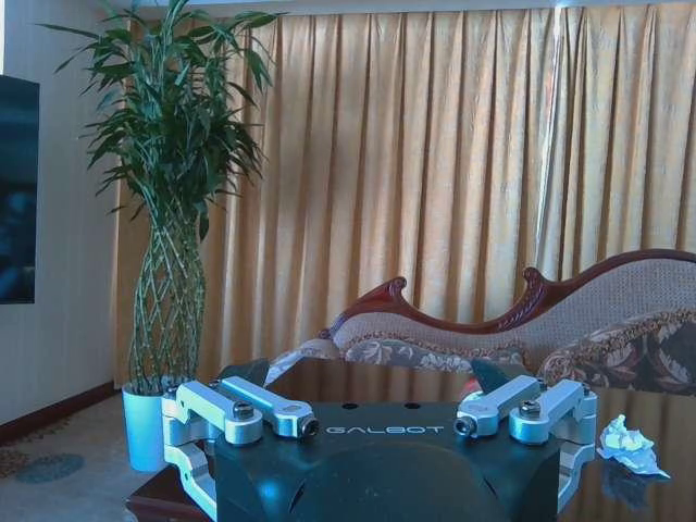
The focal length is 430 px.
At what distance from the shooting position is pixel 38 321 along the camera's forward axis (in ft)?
6.979

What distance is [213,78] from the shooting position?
190.4 centimetres

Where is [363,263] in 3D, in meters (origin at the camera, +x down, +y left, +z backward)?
(-0.016, -0.077, -2.448)

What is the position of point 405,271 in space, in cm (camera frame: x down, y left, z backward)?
(2.6, -30.2, -236.4)

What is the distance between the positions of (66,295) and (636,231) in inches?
119.55

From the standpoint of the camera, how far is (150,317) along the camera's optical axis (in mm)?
1822

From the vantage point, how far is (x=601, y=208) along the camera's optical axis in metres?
2.256

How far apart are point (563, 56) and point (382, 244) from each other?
137.0 cm

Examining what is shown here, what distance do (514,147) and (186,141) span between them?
1.633 metres

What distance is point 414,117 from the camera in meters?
2.356

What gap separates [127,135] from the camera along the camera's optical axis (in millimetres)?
1774

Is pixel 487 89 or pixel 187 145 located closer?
pixel 187 145

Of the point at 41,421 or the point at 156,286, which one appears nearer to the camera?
the point at 156,286

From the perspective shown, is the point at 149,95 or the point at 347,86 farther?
the point at 347,86

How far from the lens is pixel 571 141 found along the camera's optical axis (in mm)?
2244

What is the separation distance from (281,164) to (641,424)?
224.7cm

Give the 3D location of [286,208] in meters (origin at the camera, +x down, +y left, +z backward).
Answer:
(-0.339, 0.370, -2.491)

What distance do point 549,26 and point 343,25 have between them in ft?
3.638

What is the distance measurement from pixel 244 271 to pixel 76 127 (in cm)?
117.5

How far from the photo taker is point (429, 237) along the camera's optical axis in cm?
236.1

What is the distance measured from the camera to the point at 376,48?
7.816ft
